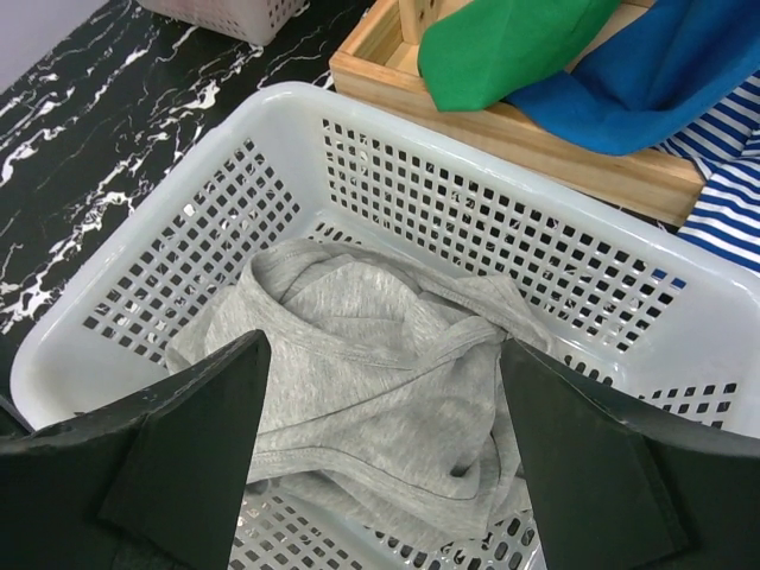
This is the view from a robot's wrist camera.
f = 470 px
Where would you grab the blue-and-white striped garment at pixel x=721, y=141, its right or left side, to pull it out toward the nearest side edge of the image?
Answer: right
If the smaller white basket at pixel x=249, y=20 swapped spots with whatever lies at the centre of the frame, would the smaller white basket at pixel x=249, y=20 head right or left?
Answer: right
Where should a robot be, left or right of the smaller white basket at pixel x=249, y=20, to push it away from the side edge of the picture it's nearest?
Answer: left
